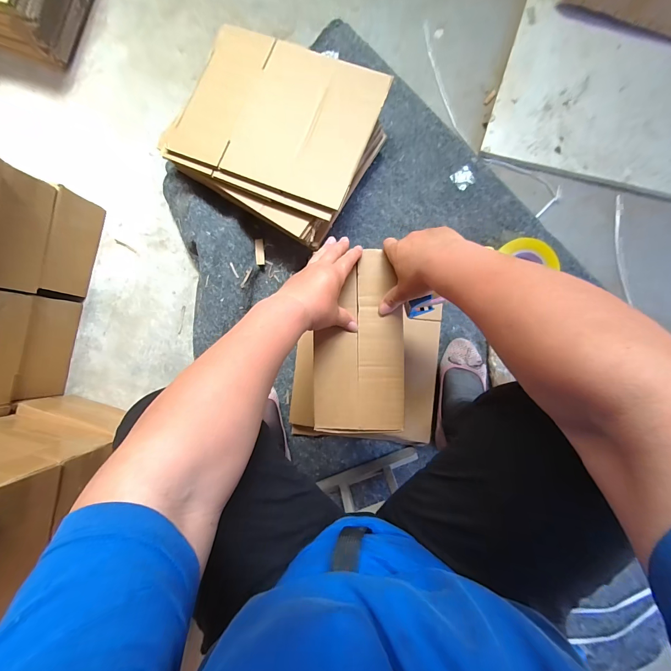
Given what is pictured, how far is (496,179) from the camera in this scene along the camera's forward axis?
685 millimetres

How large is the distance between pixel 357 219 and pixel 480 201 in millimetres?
273

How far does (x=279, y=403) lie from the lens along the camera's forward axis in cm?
69.6

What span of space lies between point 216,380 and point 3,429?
601 mm

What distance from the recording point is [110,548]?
0.169 m

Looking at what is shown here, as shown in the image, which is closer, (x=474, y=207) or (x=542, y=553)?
(x=542, y=553)

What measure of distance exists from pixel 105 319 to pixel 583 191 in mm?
1133

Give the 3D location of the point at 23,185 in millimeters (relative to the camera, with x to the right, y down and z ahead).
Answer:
(-582, -281, 577)

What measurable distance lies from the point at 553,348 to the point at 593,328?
0.023 meters

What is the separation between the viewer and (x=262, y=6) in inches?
30.60

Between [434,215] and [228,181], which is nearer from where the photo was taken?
[228,181]

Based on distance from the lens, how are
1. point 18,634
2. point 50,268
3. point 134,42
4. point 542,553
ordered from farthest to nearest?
1. point 134,42
2. point 50,268
3. point 542,553
4. point 18,634

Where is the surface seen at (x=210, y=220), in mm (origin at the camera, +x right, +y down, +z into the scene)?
(-266, -246, 662)

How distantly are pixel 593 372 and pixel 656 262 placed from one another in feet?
2.504

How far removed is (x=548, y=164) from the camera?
68.1 centimetres

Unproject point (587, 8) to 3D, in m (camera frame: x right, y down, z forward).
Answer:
(0.568, -0.736, 0.697)

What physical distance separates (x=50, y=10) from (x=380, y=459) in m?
1.274

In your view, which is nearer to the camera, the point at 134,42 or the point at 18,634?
the point at 18,634

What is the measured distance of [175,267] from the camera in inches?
29.46

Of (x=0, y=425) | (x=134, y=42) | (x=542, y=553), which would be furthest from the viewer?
(x=134, y=42)

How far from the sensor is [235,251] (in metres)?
0.668

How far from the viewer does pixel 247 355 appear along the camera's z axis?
27.4cm

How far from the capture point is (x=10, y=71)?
817 mm
